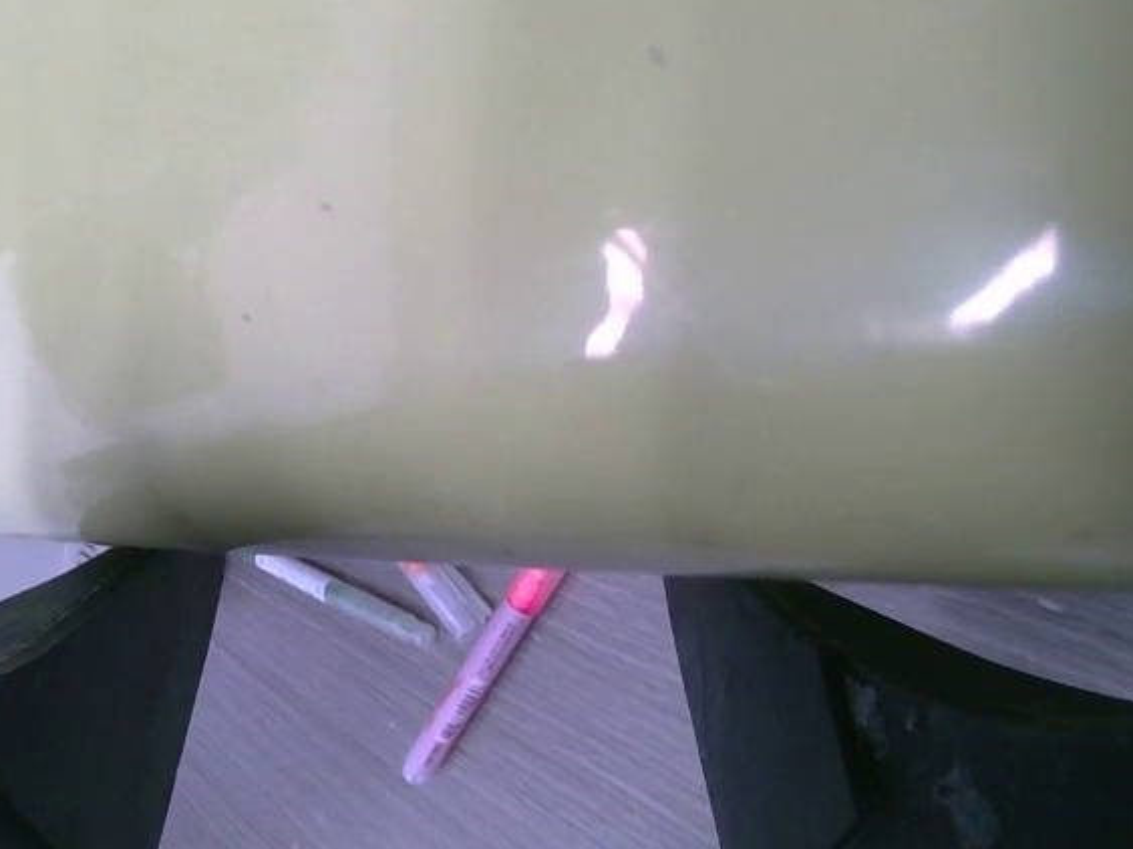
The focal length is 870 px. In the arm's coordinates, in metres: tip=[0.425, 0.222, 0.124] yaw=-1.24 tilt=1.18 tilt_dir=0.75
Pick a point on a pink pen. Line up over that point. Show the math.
Pink pen: at (473, 683)
Going straight down, the gripper lands at: (437, 531)
Offset right in the picture ≈ -0.089 m (measured parallel to the ground, though from here the point appears right of the landing spot)
Offset up in the picture ≈ -0.047 m
Picture right, in the arm's axes = (cos(yaw), sin(yaw)) = (cos(-1.24), sin(-1.24)) = (0.325, -0.946)
Picture up, in the arm's axes = (-sin(yaw), cos(yaw)) = (0.946, 0.325)
Move = offset right · picture right + offset up · picture up = -0.089 · (0.325, -0.946) + (-0.047) · (0.946, 0.325) = (-0.073, 0.069) m
Target = tip + move = (0.425, 0.222) + (-0.073, 0.069) = (0.352, 0.291) m
Distance to move = √((-0.073)² + 0.069²) = 0.100 m
Lined up to begin with (within 0.02 m)? 0.100 ≥ 0.02, so no
